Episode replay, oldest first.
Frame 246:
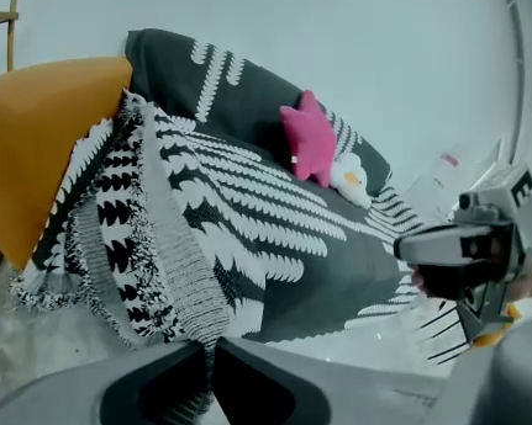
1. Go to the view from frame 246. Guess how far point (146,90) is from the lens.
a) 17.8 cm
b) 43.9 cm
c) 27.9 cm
b
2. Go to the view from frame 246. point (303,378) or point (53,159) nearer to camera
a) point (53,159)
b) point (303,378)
b
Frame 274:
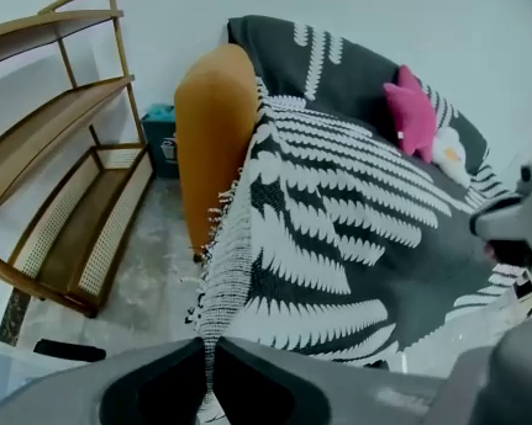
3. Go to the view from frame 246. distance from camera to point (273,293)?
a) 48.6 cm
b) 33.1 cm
b
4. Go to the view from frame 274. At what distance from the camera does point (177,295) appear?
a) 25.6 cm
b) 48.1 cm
b
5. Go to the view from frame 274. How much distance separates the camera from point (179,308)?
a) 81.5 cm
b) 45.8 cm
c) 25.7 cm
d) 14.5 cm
b
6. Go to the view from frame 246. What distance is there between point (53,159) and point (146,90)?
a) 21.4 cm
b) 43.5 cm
b
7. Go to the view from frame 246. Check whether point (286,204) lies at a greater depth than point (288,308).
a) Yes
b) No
a
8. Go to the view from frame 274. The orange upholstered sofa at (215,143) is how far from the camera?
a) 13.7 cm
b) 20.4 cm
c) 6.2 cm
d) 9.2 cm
b
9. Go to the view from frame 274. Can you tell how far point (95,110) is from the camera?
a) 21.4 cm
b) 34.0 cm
b
